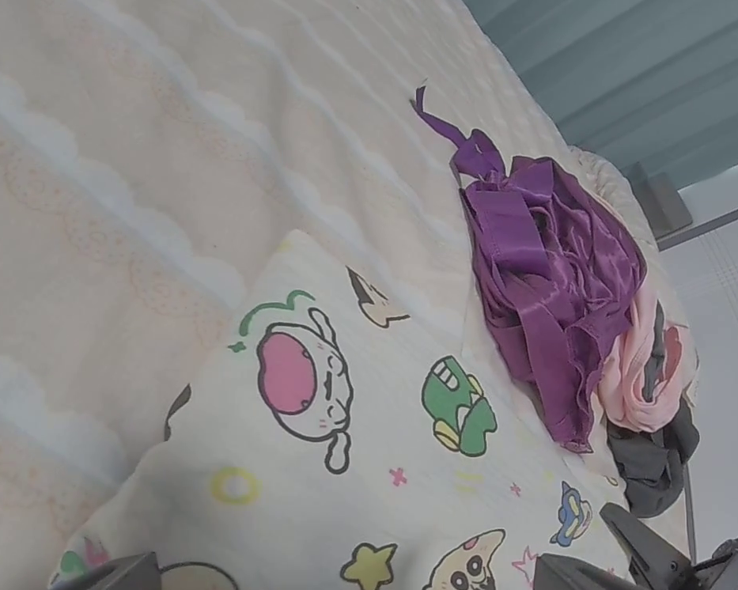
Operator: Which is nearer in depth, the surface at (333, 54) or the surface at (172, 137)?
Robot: The surface at (172, 137)
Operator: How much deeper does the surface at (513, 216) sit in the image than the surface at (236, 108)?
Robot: 9.0 centimetres
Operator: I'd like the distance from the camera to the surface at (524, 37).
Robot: 121.5 centimetres
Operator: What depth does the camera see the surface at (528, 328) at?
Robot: 26.4 centimetres
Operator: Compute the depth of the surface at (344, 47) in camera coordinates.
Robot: 32.0 centimetres
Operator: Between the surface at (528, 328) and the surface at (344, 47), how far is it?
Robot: 26.4 centimetres
